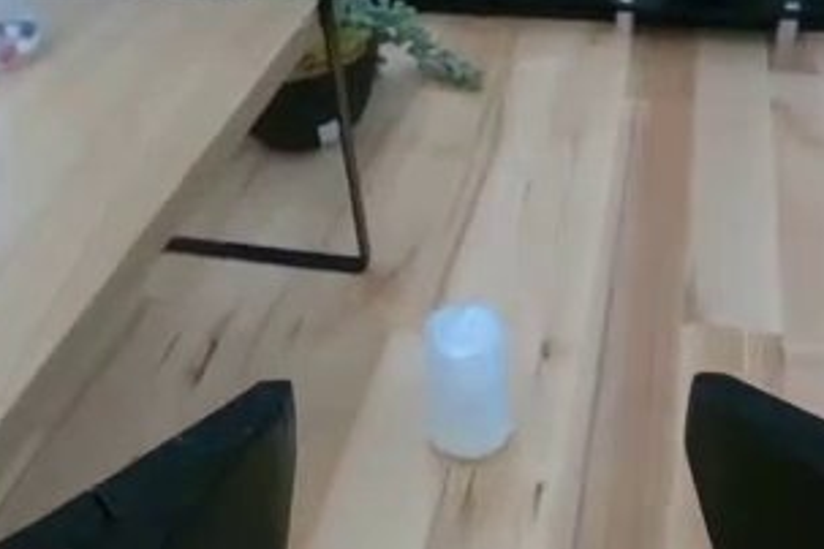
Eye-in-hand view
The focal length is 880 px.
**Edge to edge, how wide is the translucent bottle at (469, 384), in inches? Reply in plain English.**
That'd be about 1.4 inches.

